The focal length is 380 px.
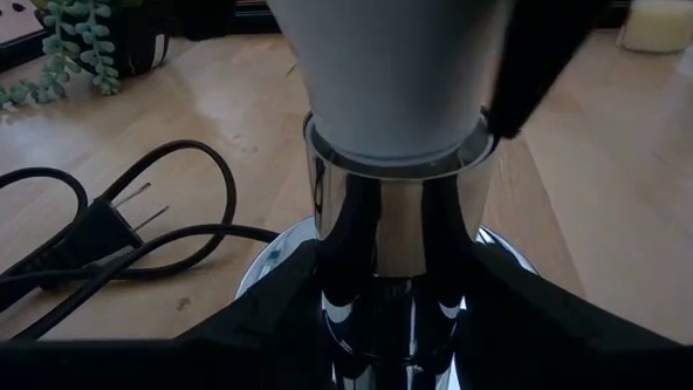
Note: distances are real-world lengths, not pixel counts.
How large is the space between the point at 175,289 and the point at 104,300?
0.085ft

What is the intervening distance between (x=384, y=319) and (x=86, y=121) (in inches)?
10.71

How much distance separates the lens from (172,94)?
0.292 meters

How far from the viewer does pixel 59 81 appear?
0.298 meters

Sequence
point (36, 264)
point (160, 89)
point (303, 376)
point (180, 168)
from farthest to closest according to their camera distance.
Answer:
point (160, 89), point (180, 168), point (36, 264), point (303, 376)

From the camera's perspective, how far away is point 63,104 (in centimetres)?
29.2

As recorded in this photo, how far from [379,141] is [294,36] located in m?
0.023

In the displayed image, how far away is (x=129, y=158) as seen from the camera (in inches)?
8.64

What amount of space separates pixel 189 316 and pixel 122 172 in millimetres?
110

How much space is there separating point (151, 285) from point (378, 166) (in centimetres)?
12.3

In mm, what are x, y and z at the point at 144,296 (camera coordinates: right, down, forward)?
(-78, 39, 148)

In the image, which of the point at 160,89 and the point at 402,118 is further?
the point at 160,89

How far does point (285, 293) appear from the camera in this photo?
7.3 cm

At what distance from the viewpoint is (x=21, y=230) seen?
17.5cm

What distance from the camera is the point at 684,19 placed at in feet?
0.930

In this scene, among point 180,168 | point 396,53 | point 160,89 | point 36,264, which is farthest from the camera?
point 160,89

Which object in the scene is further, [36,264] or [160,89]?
[160,89]

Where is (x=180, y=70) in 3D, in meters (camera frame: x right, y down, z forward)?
(-0.145, -0.109, 0.333)

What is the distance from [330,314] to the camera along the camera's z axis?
9.5 centimetres

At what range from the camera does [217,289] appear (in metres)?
0.148

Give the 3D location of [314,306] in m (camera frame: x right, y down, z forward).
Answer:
(-0.007, 0.025, 0.085)

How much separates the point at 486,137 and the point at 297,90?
226 mm

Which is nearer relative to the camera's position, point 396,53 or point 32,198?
point 396,53
